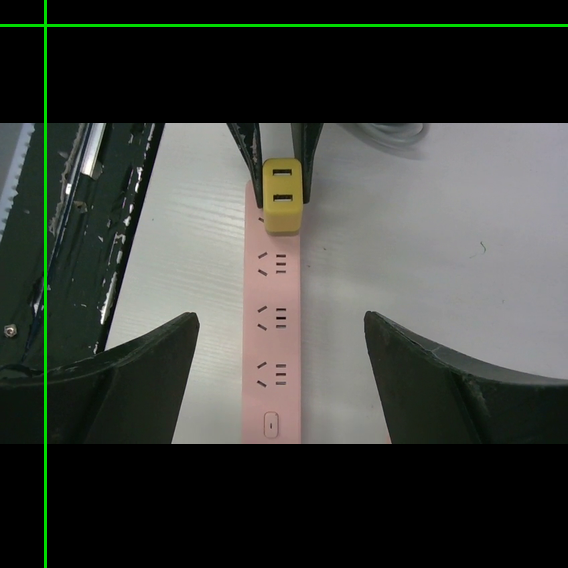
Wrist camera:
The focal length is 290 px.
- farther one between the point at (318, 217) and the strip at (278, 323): point at (318, 217)
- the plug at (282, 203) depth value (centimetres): 18.5
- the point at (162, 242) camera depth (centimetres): 26.1
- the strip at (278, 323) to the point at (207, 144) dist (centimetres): 18.2
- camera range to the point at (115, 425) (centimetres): 7.8
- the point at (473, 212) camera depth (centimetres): 25.3
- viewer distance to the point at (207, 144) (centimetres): 27.0
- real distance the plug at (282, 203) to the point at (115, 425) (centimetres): 14.7
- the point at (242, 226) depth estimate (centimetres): 26.0
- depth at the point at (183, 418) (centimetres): 24.3
